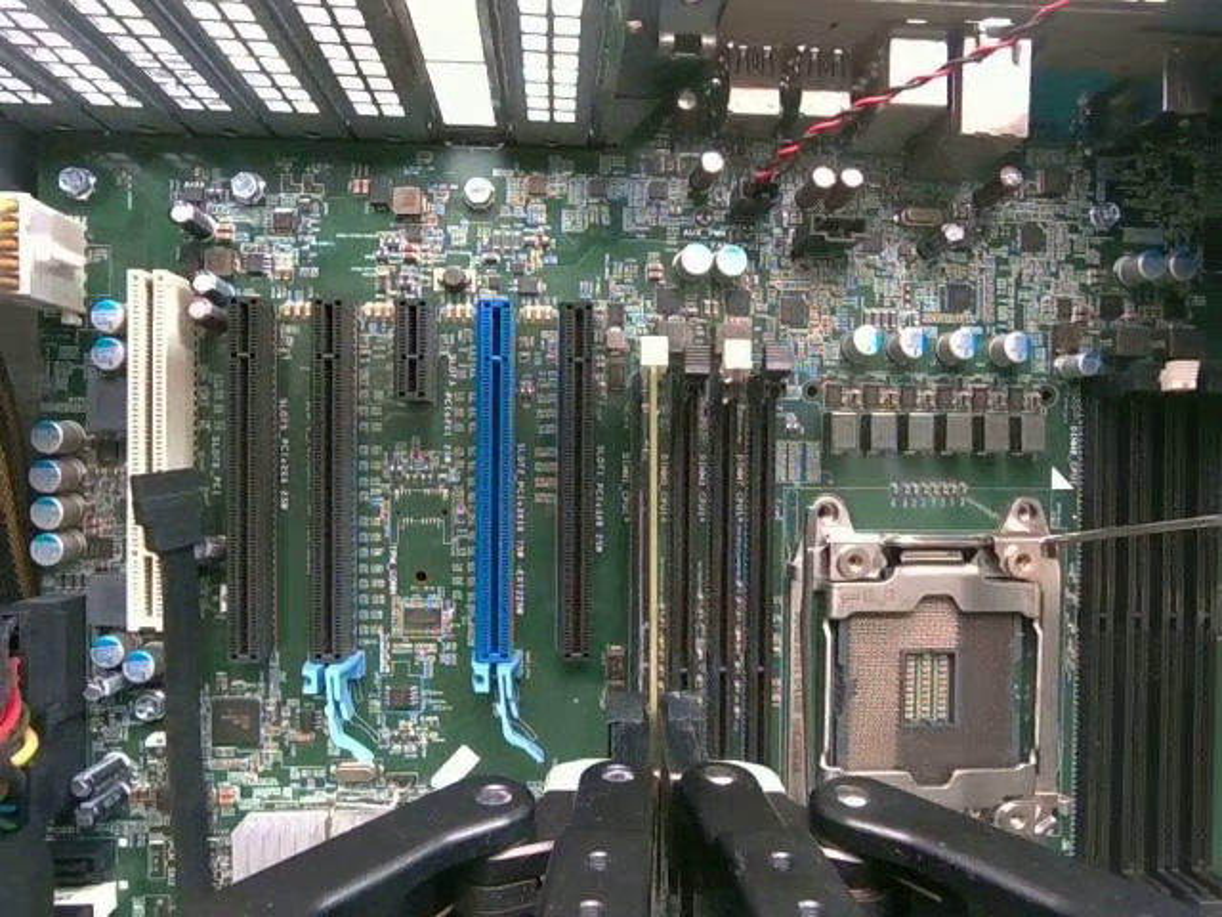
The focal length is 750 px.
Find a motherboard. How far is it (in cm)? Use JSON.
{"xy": [566, 434], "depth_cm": 19.2}
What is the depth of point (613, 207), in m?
0.20
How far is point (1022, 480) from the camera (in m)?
0.20
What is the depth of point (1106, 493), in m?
0.20
